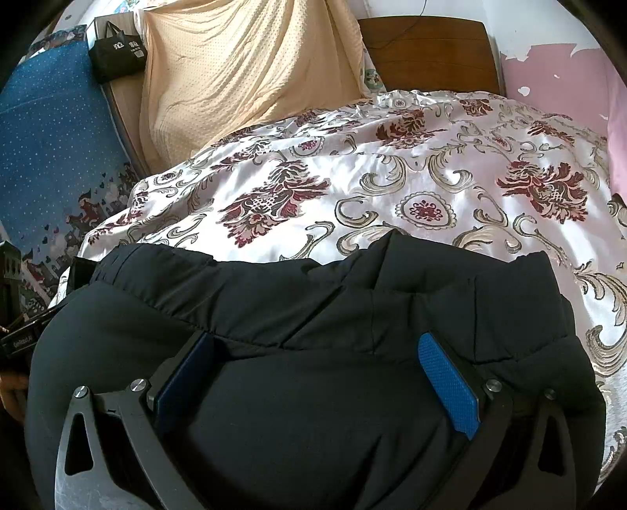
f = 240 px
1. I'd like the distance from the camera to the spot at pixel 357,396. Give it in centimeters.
9.2 cm
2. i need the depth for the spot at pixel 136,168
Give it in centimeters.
94.4 cm
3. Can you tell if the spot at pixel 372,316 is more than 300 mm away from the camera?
nope
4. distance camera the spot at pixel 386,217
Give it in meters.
0.223 m
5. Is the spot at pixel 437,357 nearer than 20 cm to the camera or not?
yep
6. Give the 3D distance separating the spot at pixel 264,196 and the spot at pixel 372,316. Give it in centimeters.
24.1 cm
